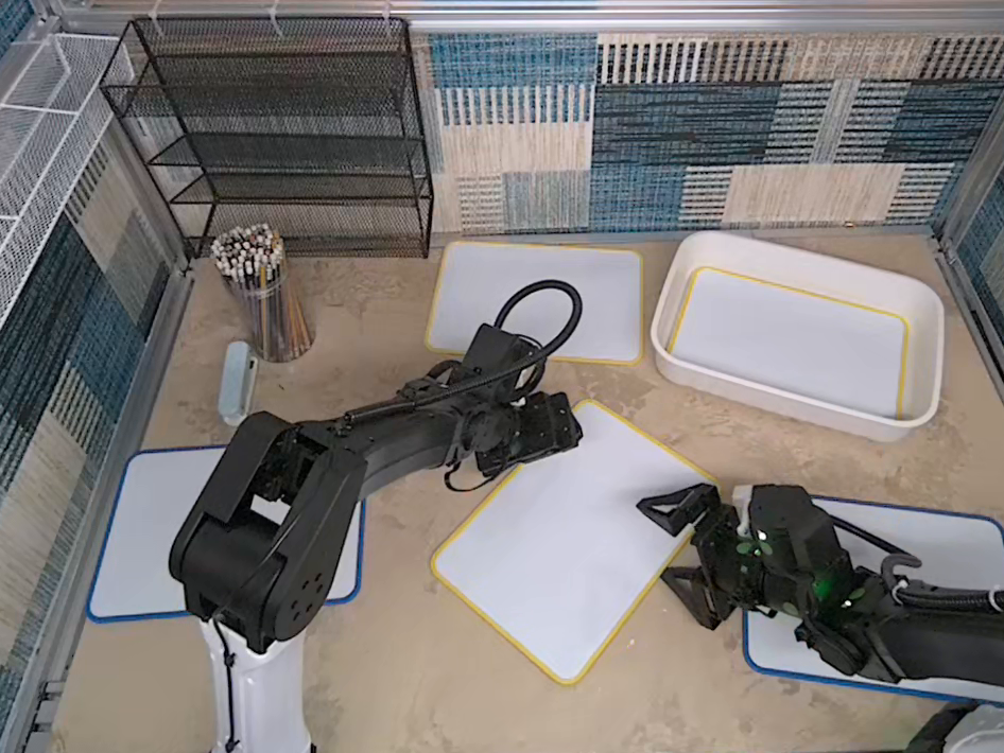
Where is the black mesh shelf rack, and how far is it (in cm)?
(306, 127), 111.5 cm
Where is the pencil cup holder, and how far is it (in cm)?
(249, 258), 95.9 cm
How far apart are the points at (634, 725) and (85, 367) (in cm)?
78.4
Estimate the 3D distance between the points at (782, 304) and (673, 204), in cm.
23.0
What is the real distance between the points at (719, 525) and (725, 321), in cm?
38.5
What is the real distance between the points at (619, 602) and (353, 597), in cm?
29.4
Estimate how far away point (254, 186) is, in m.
1.183
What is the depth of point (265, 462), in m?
0.538
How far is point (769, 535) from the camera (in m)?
0.698
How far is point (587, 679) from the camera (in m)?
0.832
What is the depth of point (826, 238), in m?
1.248
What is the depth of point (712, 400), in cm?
103.9
